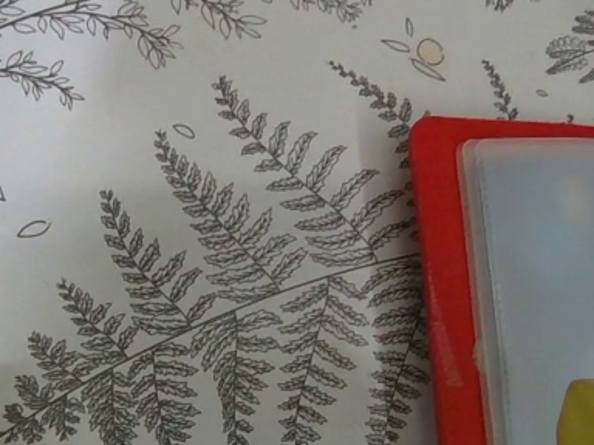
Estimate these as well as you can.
Prompt: What's the z-distance of the holder at (438, 336) from the camera, in cm?
Response: 13.4 centimetres.

Prompt: Is it the case that the point at (365, 50) lies farther from the camera than the point at (96, 377)? Answer yes or no.
Response: Yes.

Prompt: Are the camera and the point at (372, 232) separated by more than 7 centimetres? Answer yes or no.
Response: Yes.

Prompt: Estimate the camera's range to the point at (242, 315). Use cm.
Response: 13.4 centimetres.

Prompt: How much distance separates the camera from the point at (491, 141), in cm?
Response: 14.9 centimetres.

Prompt: How far is the point at (426, 54) from me, looking through this camera, in cm?
Response: 15.7 centimetres.

